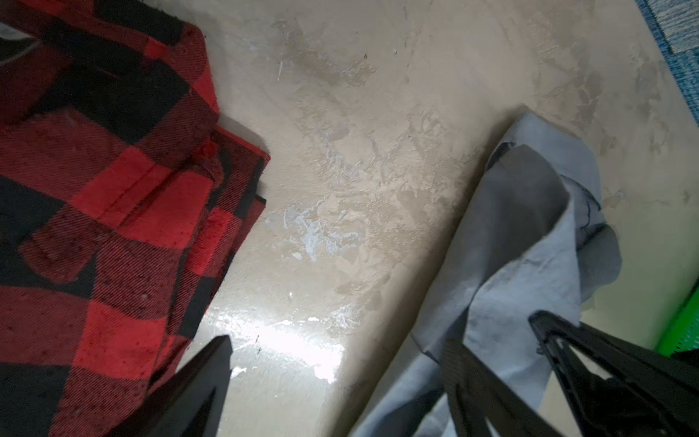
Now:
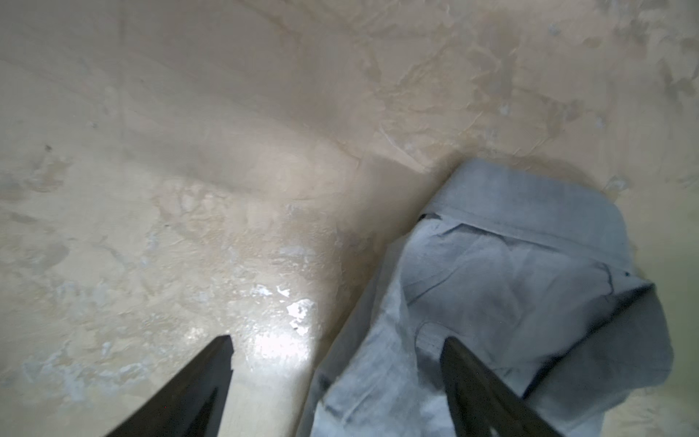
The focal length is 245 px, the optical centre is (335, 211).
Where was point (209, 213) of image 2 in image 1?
[434, 137]
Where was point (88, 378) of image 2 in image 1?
[322, 235]
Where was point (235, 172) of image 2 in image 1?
[456, 115]
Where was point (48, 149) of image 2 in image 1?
[365, 57]
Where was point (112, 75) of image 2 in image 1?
[417, 25]
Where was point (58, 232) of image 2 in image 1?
[348, 117]
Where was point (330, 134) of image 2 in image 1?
[508, 110]
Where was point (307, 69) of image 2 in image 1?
[509, 66]
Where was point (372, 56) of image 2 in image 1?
[540, 72]
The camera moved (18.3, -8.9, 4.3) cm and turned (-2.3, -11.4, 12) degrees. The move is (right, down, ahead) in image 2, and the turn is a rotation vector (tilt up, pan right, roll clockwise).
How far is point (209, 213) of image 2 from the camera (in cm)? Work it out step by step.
Match in image 1: (434, 137)
Lens distortion: small
Without the rotation = (434, 137) rotated by (2.3, 11.4, -12) degrees = (477, 91)
Shift in x = 477 - 209 = 268 px
Pixels from centre = 477 - 335 = 142 px
Depth = (focal length * move right - pixels from centre * move ahead) / shift = (245 * 18.3 - 142 * 4.3) / 268 = (4483.5 - 610.6) / 268 = 3872.9 / 268 = 14.5 cm
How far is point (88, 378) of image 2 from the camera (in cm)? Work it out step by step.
Match in image 1: (322, 235)
Lens distortion: small, but non-square pixels can throw off triangulation
Depth: about 15.1 cm
